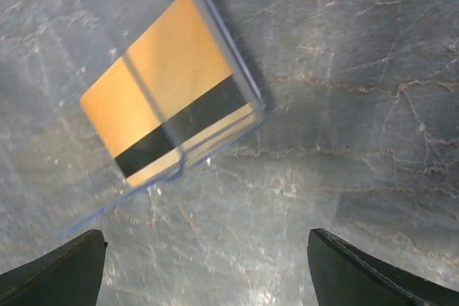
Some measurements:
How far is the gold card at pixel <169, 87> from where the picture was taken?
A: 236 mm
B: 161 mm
B
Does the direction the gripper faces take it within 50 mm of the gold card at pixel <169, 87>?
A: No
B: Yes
B
